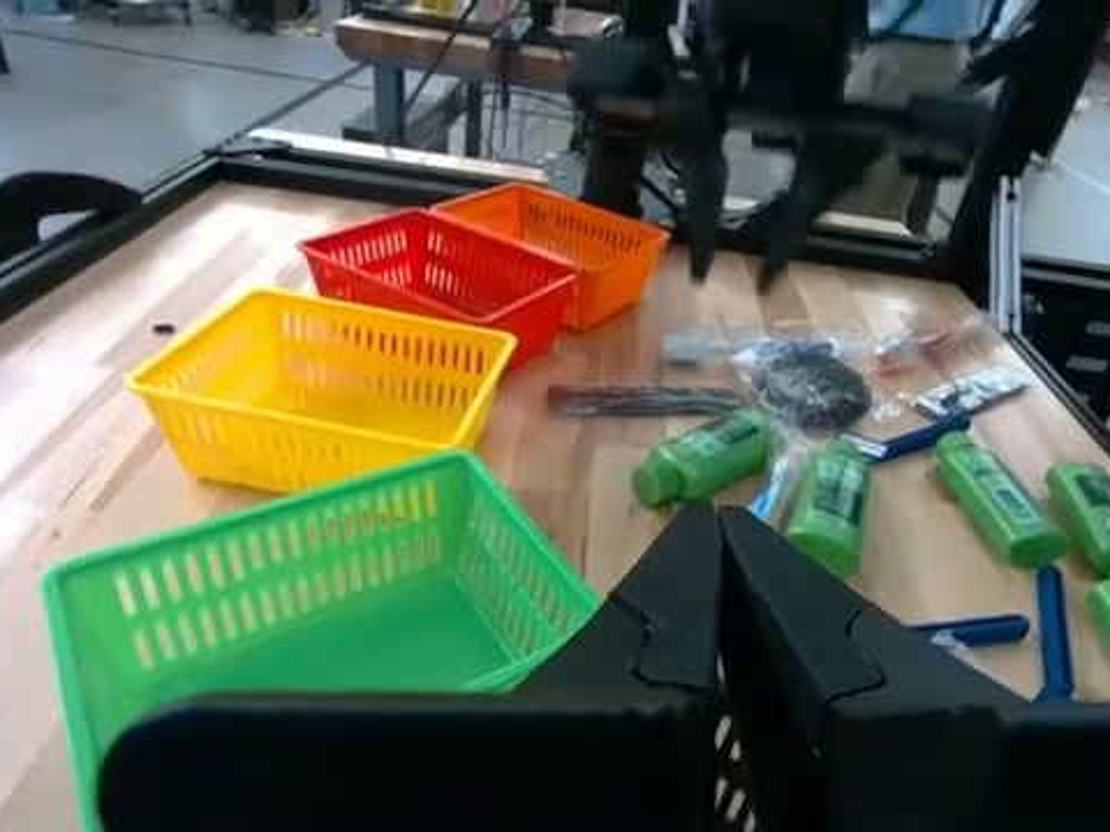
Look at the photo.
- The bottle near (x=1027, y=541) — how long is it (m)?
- 0.097 meters
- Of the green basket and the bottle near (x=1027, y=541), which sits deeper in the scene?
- the bottle
